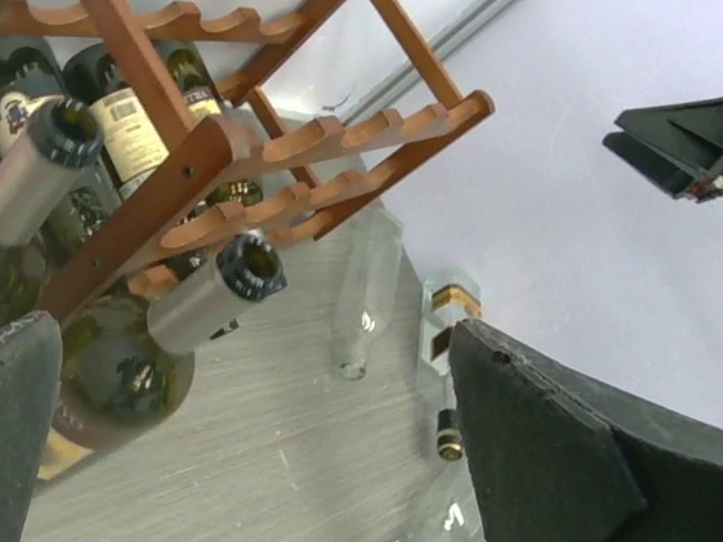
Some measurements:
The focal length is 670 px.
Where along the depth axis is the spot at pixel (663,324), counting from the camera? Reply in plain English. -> From the lens, the spot at pixel (663,324) is about 837 millimeters away.
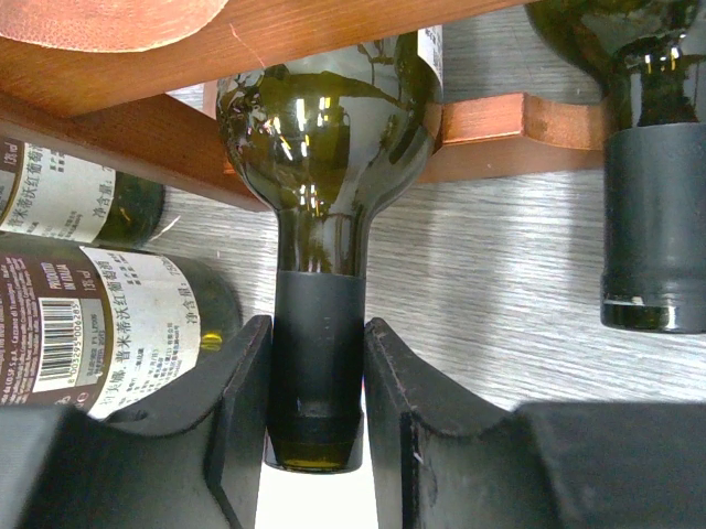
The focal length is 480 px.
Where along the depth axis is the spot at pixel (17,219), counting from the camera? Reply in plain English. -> From the lens, the spot at pixel (17,219) is about 196 millimeters away.
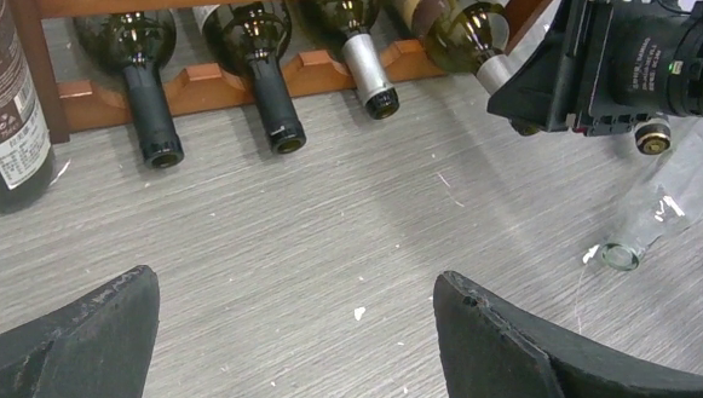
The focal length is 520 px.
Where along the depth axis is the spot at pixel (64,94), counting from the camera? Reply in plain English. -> From the lens, the spot at pixel (64,94) is about 348 millimeters away.
